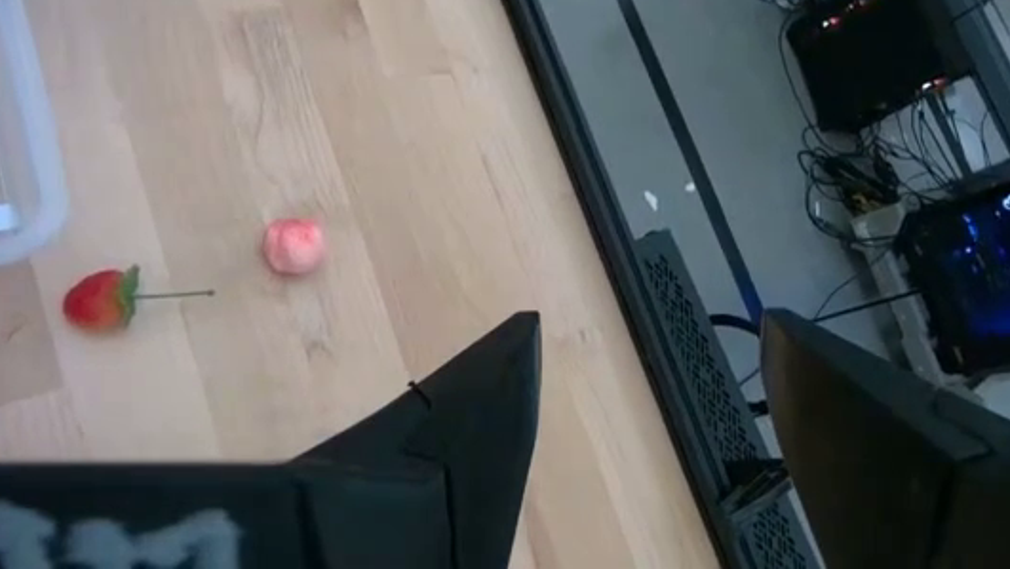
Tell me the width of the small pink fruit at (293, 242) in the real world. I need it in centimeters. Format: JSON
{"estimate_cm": 2.9}

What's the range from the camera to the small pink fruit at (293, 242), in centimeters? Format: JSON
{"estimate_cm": 30.8}

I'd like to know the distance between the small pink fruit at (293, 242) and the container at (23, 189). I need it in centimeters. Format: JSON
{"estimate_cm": 10.4}

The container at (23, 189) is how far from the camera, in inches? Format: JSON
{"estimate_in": 9.2}

